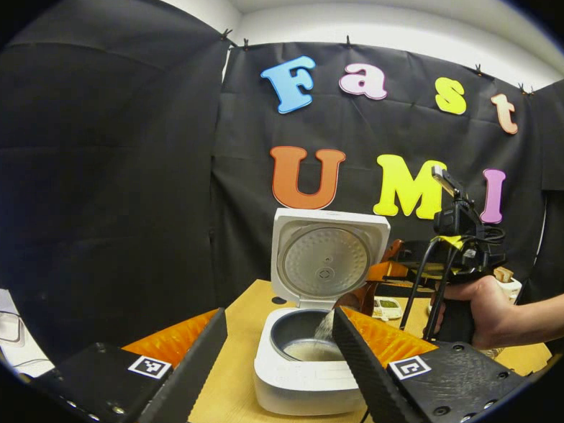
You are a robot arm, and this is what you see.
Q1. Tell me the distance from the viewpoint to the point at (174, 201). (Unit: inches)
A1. 32.5 in

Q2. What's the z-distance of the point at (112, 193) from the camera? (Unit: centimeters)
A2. 59.8 cm

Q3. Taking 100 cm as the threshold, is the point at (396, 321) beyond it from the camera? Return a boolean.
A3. false

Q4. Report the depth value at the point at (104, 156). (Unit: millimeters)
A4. 549 mm

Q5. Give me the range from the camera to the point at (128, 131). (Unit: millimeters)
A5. 602 mm

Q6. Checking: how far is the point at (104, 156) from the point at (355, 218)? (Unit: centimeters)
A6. 74.5 cm

